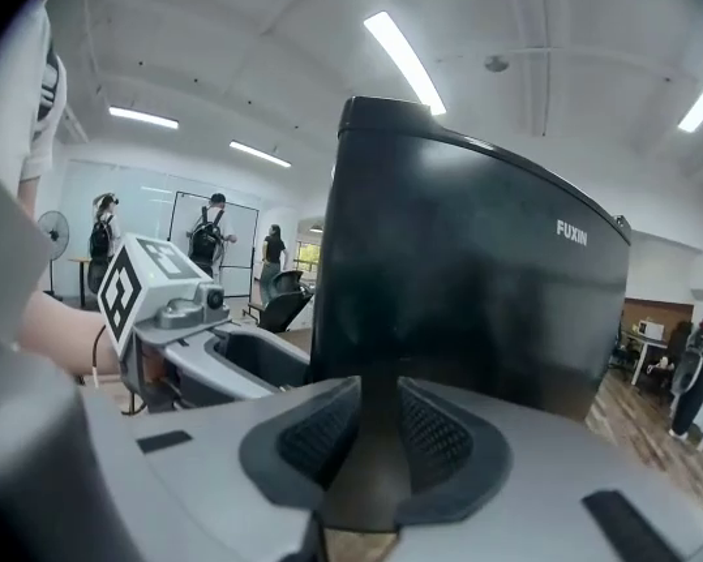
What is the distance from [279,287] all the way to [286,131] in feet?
13.428

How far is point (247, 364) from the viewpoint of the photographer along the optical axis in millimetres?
180

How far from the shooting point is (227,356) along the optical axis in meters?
0.165

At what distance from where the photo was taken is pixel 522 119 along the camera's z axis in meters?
1.636

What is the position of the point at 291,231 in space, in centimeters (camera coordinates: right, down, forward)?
(-174.4, -141.9, 557.4)

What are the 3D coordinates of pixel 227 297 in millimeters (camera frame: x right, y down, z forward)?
(-2080, 278, 3090)

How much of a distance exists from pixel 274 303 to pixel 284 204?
490.3 cm

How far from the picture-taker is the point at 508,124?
1882 mm

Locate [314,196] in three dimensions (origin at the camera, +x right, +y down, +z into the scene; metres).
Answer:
(-1.040, -2.326, 5.215)

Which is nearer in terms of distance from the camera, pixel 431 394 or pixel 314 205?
pixel 431 394

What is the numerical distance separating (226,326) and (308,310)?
14.286 feet

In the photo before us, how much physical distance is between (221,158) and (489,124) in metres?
5.419

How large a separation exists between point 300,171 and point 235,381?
19.621ft

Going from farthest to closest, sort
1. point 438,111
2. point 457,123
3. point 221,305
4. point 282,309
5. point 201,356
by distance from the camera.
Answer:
point 457,123 → point 438,111 → point 282,309 → point 221,305 → point 201,356

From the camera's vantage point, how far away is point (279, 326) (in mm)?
1371

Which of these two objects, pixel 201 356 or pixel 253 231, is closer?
pixel 201 356

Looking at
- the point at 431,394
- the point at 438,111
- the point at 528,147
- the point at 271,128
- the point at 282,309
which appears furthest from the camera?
the point at 271,128

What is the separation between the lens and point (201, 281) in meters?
0.166

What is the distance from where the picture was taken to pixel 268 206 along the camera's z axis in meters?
4.983

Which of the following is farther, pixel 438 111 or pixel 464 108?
pixel 464 108

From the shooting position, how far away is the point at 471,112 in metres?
2.040

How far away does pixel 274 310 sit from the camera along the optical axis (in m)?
1.148

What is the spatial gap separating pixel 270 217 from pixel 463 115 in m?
4.904
